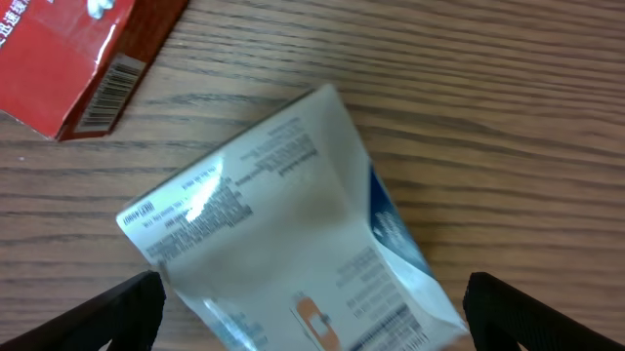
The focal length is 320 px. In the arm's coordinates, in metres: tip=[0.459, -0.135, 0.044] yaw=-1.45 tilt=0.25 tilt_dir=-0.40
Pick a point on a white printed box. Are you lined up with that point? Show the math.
White printed box: pixel (283, 224)
Where the gripper would land: (304, 270)
Offset right in the image: about -0.007 m
Offset up in the image: about 0.017 m
Image right, in the arm's axes = (cos(yaw), sin(yaw)) = (cos(-1.45), sin(-1.45)) = (0.121, -0.993)
Image up, in the arm's axes = (-sin(yaw), cos(yaw)) = (0.993, 0.121)
Move = offset right * image right + offset up * image up = -0.007 * (0.121, -0.993) + 0.017 * (0.993, 0.121) = (0.016, 0.009) m
Target = tip + move = (0.459, -0.135) + (0.016, 0.009) = (0.475, -0.126) m
Length of the move = sqrt(0.016^2 + 0.009^2) = 0.018 m
Lined up (within 0.02 m)? 0.018 < 0.02, so yes
